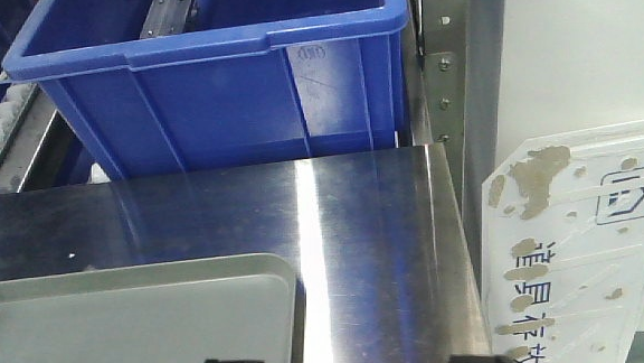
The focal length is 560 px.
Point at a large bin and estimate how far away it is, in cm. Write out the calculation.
Position in the image: (277, 78)
Endpoints: (43, 86), (403, 86)
Span in pixels = 403 - 43 = 360 px
Physical span ≈ 32.2 cm
Distance = focal length * physical span / span in pixels = 560 * 32.2 / 360 = 50.1 cm
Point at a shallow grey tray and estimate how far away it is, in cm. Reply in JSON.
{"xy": [103, 348], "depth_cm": 41.9}
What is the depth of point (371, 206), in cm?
49.5
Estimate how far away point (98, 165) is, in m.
0.575
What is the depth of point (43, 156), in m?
0.648
